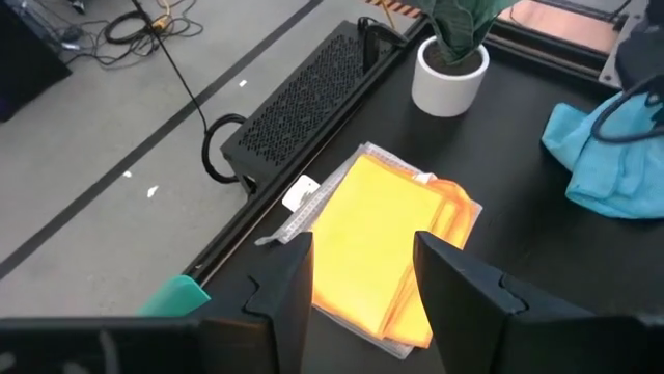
The cloth @ (616, 183) sits on which side of the fingers, left or right?
Answer: Right
Ignoring left-right and up-down, how far ahead of the fingers along the gripper's axis is the cloth @ (616, 183) in cm?
Answer: 28.2 centimeters
